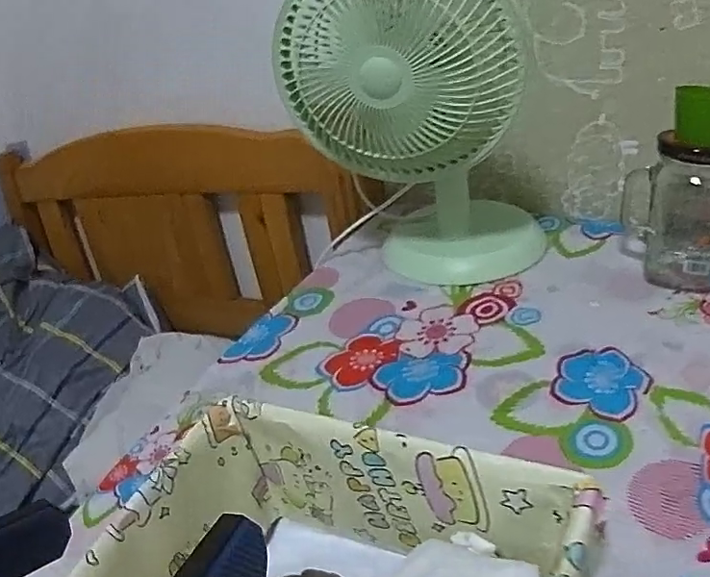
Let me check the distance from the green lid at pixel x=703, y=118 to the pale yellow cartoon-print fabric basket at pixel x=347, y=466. Close to 40.1 cm.
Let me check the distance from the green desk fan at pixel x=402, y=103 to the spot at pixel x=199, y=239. Close to 59.0 cm.
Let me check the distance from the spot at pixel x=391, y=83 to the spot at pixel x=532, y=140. Close to 27.1 cm.
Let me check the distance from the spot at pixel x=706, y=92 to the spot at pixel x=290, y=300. Close to 43.8 cm.
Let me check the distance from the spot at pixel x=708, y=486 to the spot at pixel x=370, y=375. Close to 26.7 cm.
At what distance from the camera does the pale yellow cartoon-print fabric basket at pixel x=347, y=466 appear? It's 28.0 cm away.
